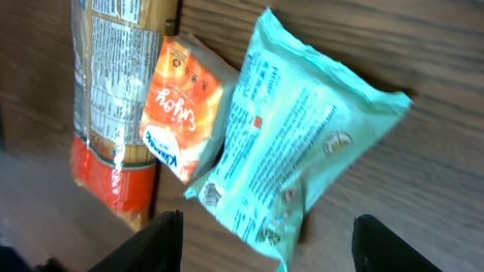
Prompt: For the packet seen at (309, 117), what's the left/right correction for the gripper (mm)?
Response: 18 mm to the right

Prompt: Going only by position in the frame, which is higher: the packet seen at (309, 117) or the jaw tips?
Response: The packet seen at (309, 117)

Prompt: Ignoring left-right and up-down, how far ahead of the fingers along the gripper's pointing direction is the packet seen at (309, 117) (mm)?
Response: About 64 mm

